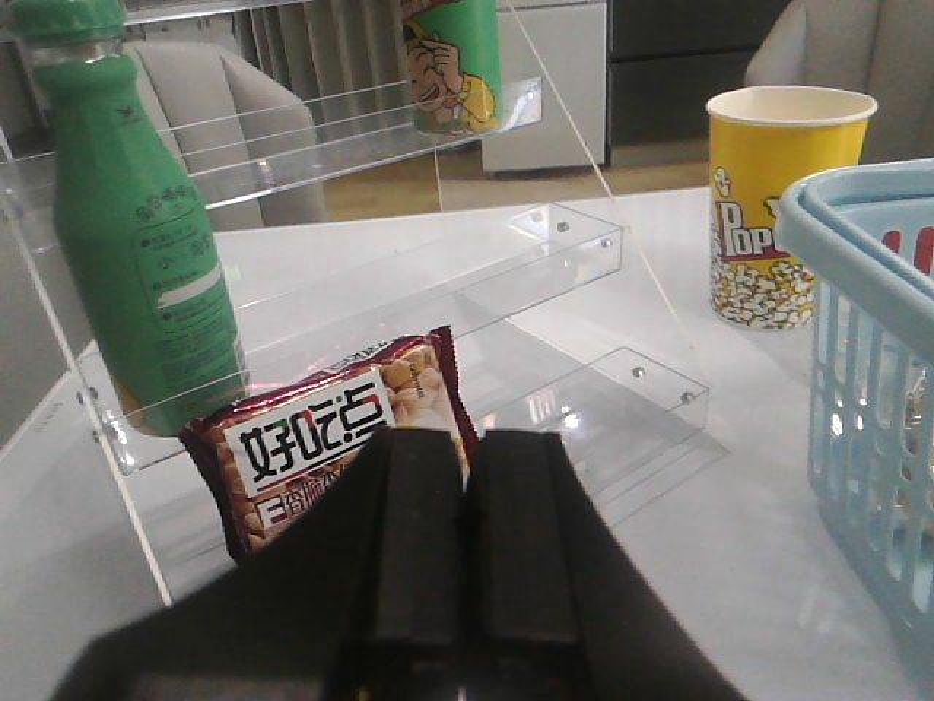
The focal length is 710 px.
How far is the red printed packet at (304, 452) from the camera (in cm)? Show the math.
True size ≈ 13.3 cm
Opposite edges: (211, 488), (458, 395)
Size in the image = sqrt((458 - 211)^2 + (488 - 395)^2) = 264 px
Depth = focal length * true size / size in the image = 710 * 13.3 / 264 = 35.8 cm
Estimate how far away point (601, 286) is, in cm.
70.8
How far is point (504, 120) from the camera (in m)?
0.499
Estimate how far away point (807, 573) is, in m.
0.383
